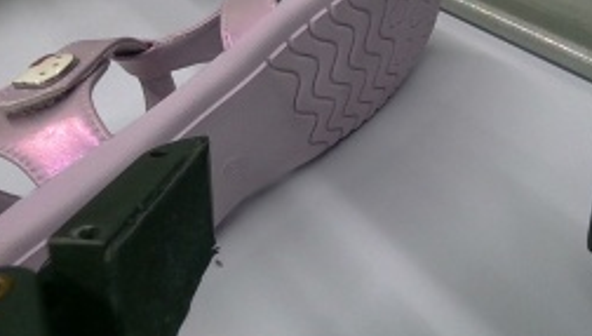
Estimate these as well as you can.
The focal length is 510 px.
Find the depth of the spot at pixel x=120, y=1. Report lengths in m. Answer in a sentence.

As far as I can tell, the spot at pixel x=120, y=1 is 0.293m from the camera.

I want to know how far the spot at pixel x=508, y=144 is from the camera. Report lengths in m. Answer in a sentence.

The distance from the camera to the spot at pixel x=508, y=144 is 0.174m.

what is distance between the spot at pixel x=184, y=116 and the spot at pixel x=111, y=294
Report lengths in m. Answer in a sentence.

The Euclidean distance from the spot at pixel x=184, y=116 to the spot at pixel x=111, y=294 measures 0.076m.

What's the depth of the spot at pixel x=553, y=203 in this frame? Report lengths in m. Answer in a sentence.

Along the camera's viewing axis, the spot at pixel x=553, y=203 is 0.157m out.

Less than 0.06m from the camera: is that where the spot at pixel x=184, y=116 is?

nope

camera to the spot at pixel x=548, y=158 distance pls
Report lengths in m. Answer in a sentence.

The distance from the camera to the spot at pixel x=548, y=158 is 0.167m.

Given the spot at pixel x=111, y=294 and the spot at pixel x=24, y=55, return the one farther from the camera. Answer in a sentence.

Between the spot at pixel x=111, y=294 and the spot at pixel x=24, y=55, the more distant from the lens is the spot at pixel x=24, y=55.

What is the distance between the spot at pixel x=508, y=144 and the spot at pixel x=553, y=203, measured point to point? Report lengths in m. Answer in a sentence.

In the real scene, the spot at pixel x=508, y=144 and the spot at pixel x=553, y=203 are separated by 0.027m, point to point.

